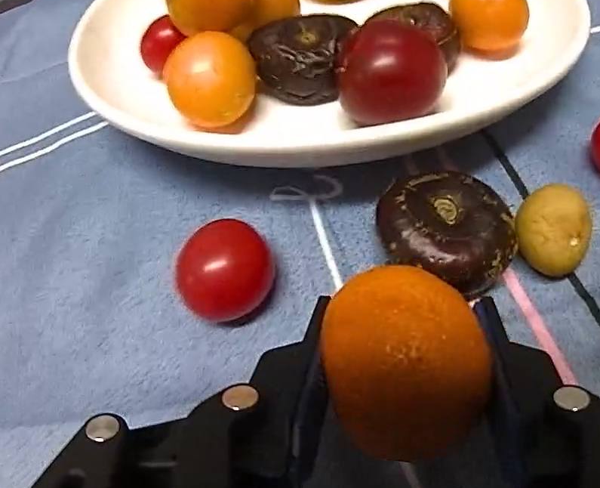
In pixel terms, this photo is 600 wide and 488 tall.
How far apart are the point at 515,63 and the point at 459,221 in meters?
0.102

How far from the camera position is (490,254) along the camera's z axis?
122 mm

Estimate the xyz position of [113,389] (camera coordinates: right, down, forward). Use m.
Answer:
(-0.061, 0.046, 0.135)

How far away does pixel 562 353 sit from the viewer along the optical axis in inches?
4.60

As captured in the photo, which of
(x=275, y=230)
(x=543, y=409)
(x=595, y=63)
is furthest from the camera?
(x=595, y=63)

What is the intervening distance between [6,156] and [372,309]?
21.8cm

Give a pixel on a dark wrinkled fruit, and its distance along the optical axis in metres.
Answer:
(447, 230), 0.126 metres

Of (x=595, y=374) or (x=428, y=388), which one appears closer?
(x=428, y=388)

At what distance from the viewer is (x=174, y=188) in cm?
17.4

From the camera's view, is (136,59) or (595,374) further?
(136,59)

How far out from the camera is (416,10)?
173 millimetres

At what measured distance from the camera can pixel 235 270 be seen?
0.128 metres

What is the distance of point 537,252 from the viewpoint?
12.2 cm

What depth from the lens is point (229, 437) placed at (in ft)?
0.242

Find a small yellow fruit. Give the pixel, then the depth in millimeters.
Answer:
[555, 230], 118 millimeters

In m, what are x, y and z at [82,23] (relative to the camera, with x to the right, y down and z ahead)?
(-0.118, -0.106, 0.201)

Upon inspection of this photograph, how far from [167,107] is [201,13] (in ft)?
0.148

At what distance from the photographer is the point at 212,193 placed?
170 mm

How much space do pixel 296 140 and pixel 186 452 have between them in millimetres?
86
